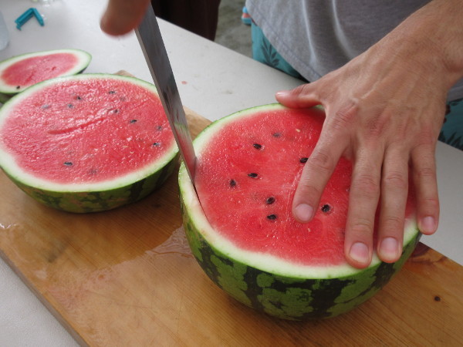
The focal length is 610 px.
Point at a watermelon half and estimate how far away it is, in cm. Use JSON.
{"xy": [267, 224], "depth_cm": 51.8}
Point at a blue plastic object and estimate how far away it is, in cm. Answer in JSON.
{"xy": [28, 17], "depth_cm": 102.6}
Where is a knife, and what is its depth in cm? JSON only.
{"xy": [166, 86], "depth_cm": 52.3}
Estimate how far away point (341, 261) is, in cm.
49.0
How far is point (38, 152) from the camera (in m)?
0.64
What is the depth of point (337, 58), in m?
0.80
